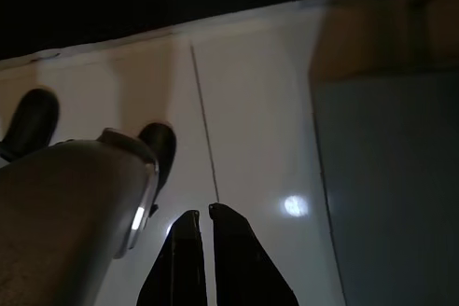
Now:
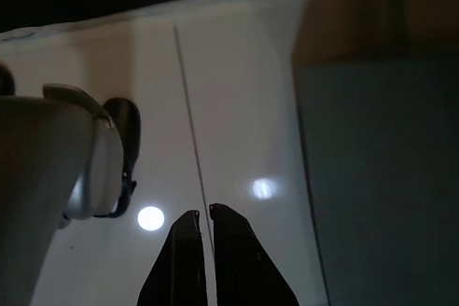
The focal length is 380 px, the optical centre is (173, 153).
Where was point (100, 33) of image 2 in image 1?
[120, 52]
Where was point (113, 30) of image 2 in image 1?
[133, 50]
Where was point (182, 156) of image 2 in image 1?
[199, 170]
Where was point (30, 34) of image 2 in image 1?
[56, 55]
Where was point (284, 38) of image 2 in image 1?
[300, 55]
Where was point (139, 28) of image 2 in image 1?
[158, 47]
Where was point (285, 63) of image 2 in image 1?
[301, 80]
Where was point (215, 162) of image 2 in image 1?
[232, 177]
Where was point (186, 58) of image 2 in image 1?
[202, 75]
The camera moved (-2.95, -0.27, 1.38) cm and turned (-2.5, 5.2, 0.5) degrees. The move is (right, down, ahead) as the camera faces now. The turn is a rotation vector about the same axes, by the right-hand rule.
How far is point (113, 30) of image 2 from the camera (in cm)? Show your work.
In image 1: (133, 50)
Lens distortion: small
Without the rotation = (133, 50) rotated by (2.5, -5.2, -0.5) degrees = (96, 31)
Parallax in x = 96 − 113 = -17 px
Pixels from centre = 96 − 173 = -77 px
Depth = (focal length × move right − pixels from centre × move ahead) ÷ parallax = (380 × (-2.95) − (-77) × 1.38) ÷ (-17) = (-1121 − (-106.26)) ÷ (-17) = -1014.74 ÷ (-17) = 59.7 cm
